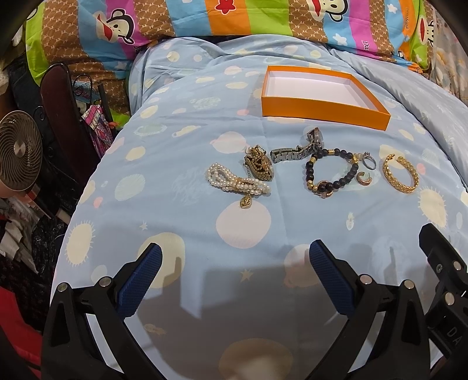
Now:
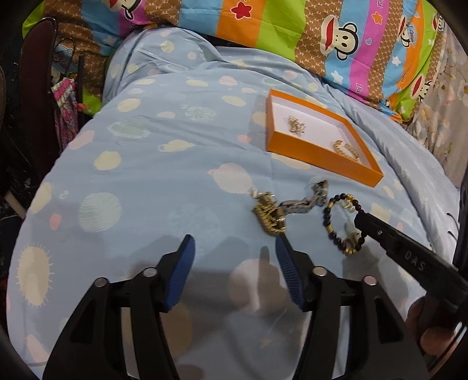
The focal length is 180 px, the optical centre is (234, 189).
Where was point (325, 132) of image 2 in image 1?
[329, 91]
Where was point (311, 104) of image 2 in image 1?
[313, 69]
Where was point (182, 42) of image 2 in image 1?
[186, 49]
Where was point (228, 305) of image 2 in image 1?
[215, 238]
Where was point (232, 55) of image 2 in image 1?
[234, 46]
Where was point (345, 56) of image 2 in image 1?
[340, 17]
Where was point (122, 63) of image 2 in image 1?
[139, 81]
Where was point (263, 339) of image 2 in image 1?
[245, 273]
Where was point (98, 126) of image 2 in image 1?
[126, 133]
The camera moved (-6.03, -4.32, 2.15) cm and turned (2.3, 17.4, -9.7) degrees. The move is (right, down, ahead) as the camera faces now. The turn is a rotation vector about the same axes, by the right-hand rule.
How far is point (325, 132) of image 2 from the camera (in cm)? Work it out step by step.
Match in image 1: (329, 91)
Lens distortion: too large to triangulate
Depth: about 32.4 cm
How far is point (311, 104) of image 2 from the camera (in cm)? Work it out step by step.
Match in image 1: (313, 69)
Lens distortion: too large to triangulate
Depth: about 34.7 cm
